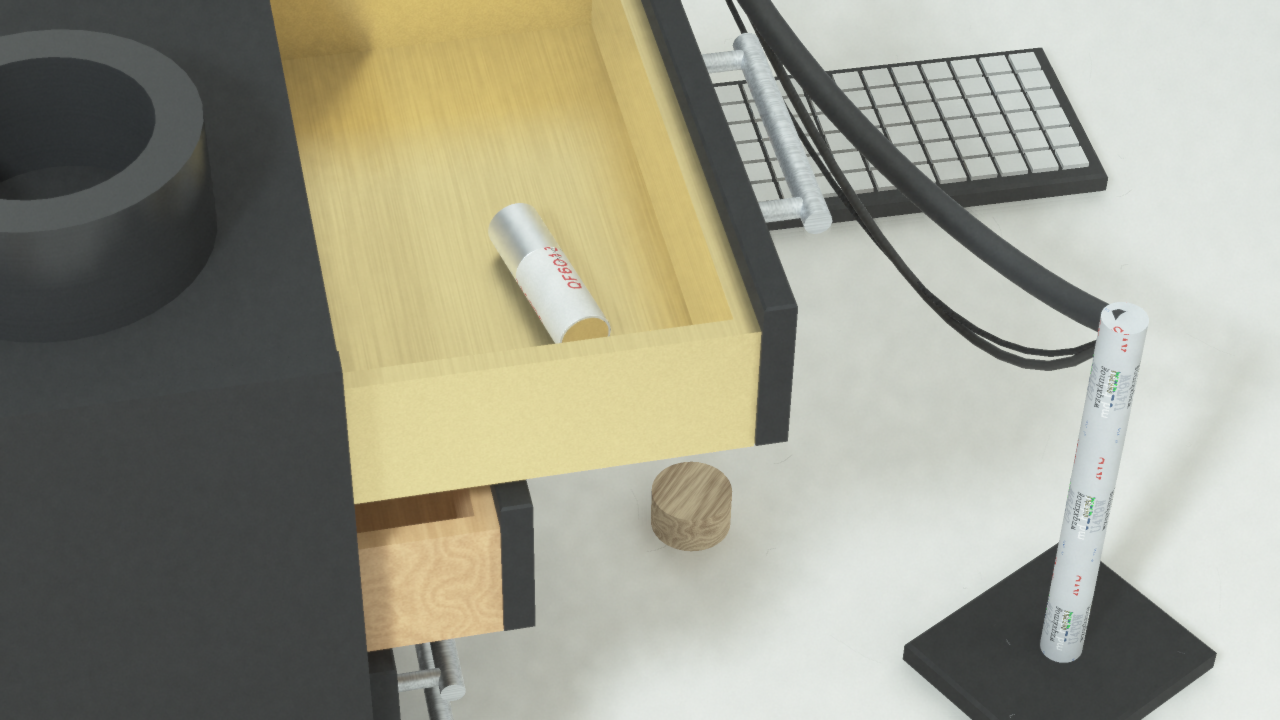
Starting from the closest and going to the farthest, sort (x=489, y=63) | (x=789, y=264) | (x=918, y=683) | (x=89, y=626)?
(x=89, y=626), (x=489, y=63), (x=918, y=683), (x=789, y=264)

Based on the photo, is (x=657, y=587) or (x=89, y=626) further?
(x=657, y=587)

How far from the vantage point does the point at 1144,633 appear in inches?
51.19

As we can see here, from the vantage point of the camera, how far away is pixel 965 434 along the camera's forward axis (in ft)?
4.660

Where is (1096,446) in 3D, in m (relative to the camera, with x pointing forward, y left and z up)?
(1.182, -0.206, -0.039)

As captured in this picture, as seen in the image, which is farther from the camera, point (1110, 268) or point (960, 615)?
point (1110, 268)

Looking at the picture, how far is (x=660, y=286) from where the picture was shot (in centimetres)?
100.3

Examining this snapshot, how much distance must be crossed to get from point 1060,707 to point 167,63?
58.6cm

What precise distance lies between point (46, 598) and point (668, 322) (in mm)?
252

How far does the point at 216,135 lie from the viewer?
94.3 centimetres

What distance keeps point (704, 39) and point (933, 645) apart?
20.69 inches

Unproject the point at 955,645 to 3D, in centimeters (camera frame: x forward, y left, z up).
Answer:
(129.3, -15.6, -14.1)

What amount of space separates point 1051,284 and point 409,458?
0.372 meters

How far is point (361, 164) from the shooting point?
105.3 cm

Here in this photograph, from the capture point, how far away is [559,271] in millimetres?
977

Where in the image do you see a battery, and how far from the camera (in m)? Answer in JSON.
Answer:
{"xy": [546, 275], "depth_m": 0.976}

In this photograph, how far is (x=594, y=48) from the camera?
1112mm

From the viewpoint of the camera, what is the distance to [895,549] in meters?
1.359
